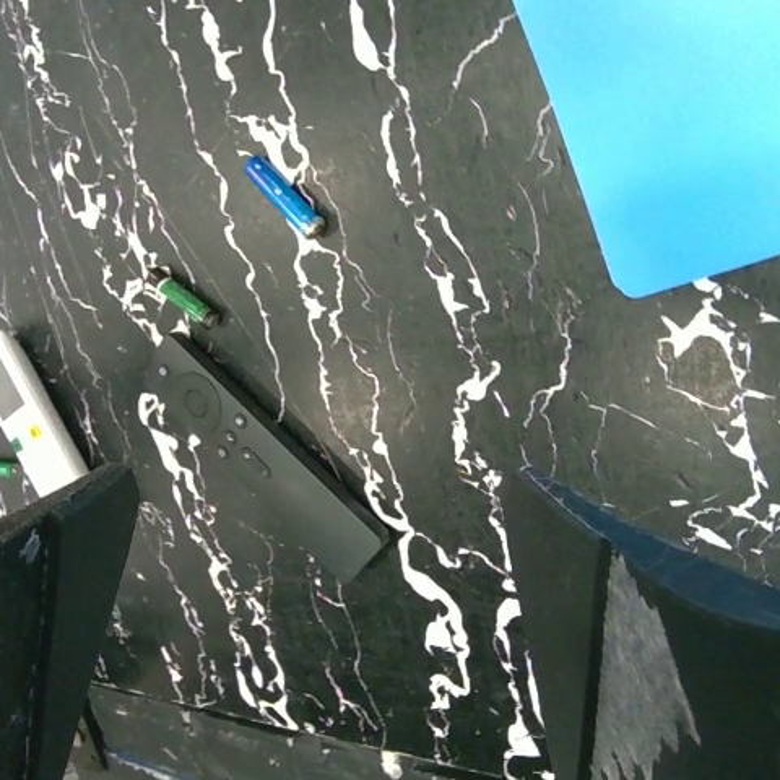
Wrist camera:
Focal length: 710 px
How far does the green battery @ (176, 293) lie from the point of view of this shot in inches? Round it. Tell me briefly.
Around 14 inches.

What depth does the camera see the white remote @ (8, 381) at in inches? Round it. Tell me briefly.
Approximately 17 inches.

Tell me the actual length of the black remote @ (215, 413). [inches] Round it. Tell me briefly.
Best guess, 6 inches.

